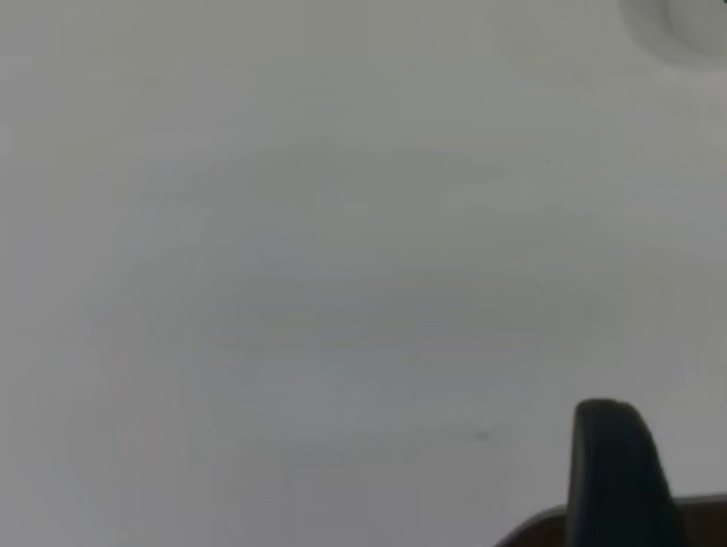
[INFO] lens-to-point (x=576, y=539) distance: 3.6 in
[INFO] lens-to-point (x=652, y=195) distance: 20.6 in
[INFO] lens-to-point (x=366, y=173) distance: 21.4 in
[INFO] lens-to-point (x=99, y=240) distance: 21.3 in
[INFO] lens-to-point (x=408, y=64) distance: 22.5 in
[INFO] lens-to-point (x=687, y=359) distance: 19.1 in
